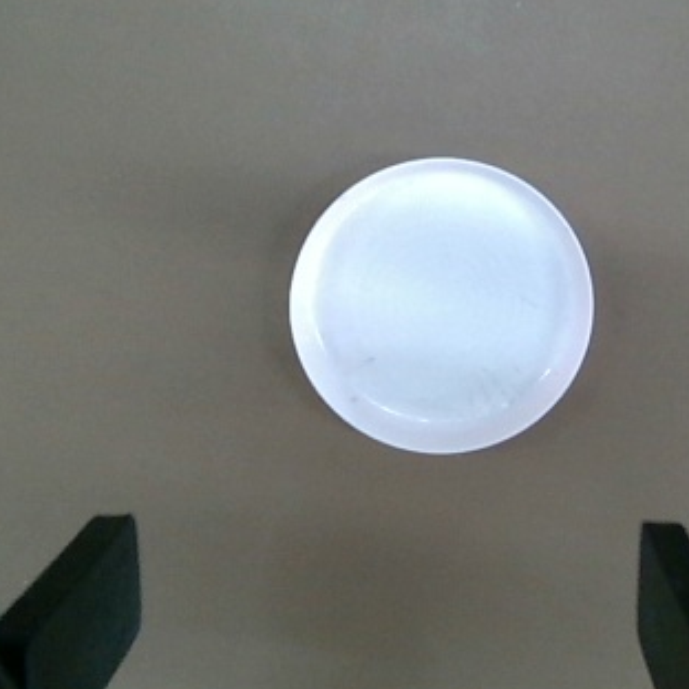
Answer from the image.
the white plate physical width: 18.6 cm
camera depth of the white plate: 53.3 cm
